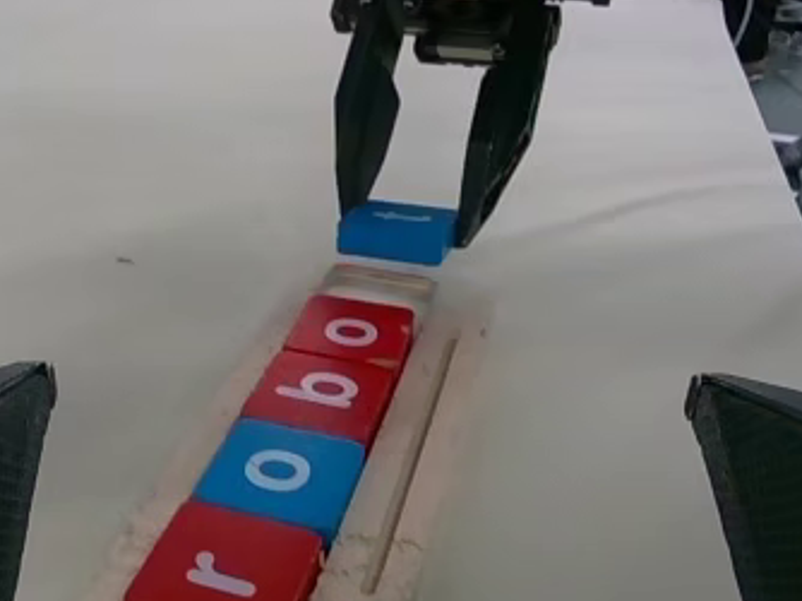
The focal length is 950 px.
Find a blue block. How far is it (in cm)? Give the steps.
Pixel: (277, 472)
Edge pixels: (219, 451), (348, 495)
Size in pixels = √((348 − 219)² + (495 − 451)²) = 136 px
Actual size ≈ 3.0 cm
Depth = focal length × actual size / size in pixels = 950 × 3.0 / 136 = 21.0 cm
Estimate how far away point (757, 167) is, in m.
0.383
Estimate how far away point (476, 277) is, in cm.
28.5
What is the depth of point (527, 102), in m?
0.285
